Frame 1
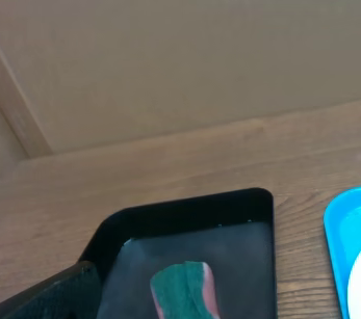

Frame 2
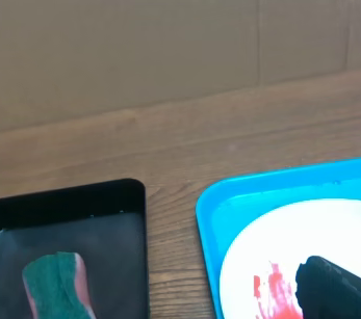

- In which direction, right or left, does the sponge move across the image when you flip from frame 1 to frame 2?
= left
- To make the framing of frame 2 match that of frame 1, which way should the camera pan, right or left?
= left
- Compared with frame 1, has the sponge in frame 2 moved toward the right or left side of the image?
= left
